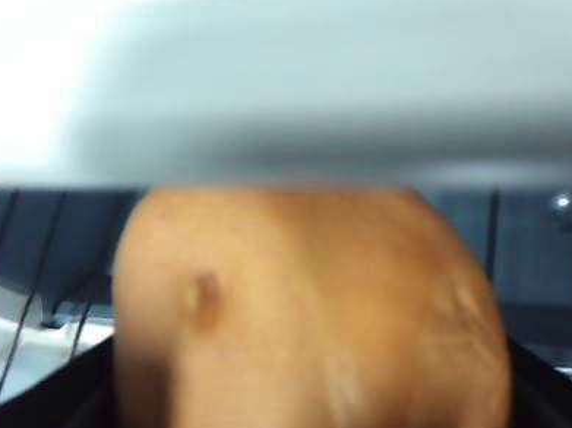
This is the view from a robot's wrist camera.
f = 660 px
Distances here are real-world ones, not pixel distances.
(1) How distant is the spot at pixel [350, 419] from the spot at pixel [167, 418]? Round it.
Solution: 1 inch.
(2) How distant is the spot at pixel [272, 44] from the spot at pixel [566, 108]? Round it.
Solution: 1 inch.
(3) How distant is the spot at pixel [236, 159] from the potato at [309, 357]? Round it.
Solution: 1 inch.
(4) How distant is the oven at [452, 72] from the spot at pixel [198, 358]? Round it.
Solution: 2 inches.
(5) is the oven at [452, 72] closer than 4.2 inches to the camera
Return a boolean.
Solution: True
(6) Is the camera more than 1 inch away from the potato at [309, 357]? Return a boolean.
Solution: True
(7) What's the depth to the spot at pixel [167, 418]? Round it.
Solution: 3 inches.
